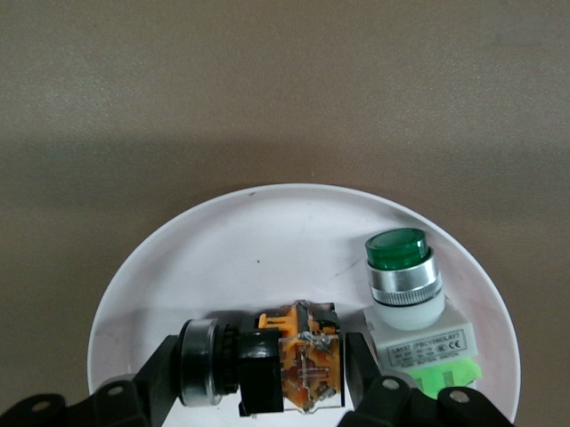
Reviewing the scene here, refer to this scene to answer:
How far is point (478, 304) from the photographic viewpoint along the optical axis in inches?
5.56

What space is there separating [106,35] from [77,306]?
0.12 meters

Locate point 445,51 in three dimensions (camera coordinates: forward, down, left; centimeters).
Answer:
(13.1, -6.4, -6.0)

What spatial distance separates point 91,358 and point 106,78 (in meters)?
0.12

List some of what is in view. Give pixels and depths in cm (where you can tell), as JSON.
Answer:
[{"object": "pale pink plate", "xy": [267, 240], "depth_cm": 14.8}, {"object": "orange switch", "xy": [287, 360], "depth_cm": 13.1}, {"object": "clear-and-green component", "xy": [404, 285]}]

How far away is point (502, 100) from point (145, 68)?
0.466 ft

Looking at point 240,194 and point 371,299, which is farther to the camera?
point 371,299

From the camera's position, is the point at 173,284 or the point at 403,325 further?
the point at 173,284

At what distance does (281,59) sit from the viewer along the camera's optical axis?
134mm

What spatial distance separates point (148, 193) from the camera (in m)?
0.15

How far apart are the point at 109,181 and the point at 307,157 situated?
0.09 m

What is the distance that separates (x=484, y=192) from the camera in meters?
0.14

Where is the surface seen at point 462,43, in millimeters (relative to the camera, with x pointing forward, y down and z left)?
(130, -66, -66)

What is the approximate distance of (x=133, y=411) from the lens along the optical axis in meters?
0.09

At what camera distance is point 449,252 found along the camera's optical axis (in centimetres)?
13.4

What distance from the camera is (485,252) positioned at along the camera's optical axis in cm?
14.9

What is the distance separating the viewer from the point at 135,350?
16.1 cm
